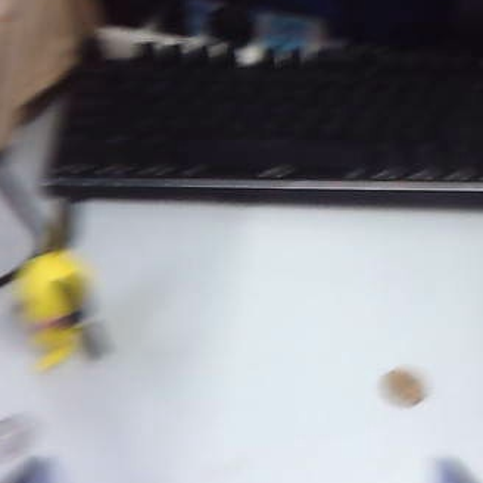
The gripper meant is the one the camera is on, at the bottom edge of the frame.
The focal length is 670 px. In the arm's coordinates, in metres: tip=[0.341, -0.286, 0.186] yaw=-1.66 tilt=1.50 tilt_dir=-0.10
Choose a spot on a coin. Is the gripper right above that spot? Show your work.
Coin: at (404, 388)
Spot straight below the gripper: below the image
Error right in the image ~ 0.074 m
Error up in the image ~ 0.158 m
Image right, in the arm's axes = (cos(yaw), sin(yaw)) = (cos(-1.66), sin(-1.66)) = (-0.089, -0.996)
Image up, in the arm's axes = (-sin(yaw), cos(yaw)) = (0.996, -0.089)
Move = error right * image right + error up * image up = 0.074 * (-0.089, -0.996) + 0.158 * (0.996, -0.089) = (0.151, -0.088) m
Goal = tip + move = (0.341, -0.286) + (0.151, -0.088) = (0.492, -0.374) m
Length of the move = sqrt(0.151**2 + (-0.088)**2) = 0.175 m
Lined up (within 0.02 m)? 0.175 >= 0.02, so no
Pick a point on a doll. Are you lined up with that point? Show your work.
Doll: at (56, 304)
Spot straight below the gripper: below the image
Error right in the image ~ -0.080 m
Error up in the image ~ 0.147 m
Image right, in the arm's axes = (cos(yaw), sin(yaw)) = (cos(-1.66), sin(-1.66)) = (-0.089, -0.996)
Image up, in the arm's axes = (-sin(yaw), cos(yaw)) = (0.996, -0.089)
Move = error right * image right + error up * image up = -0.080 * (-0.089, -0.996) + 0.147 * (0.996, -0.089) = (0.154, 0.067) m
Goal = tip + move = (0.341, -0.286) + (0.154, 0.067) = (0.495, -0.219) m
Length of the move = sqrt(0.154**2 + 0.067**2) = 0.168 m
Lined up (within 0.02 m)? 0.168 >= 0.02, so no
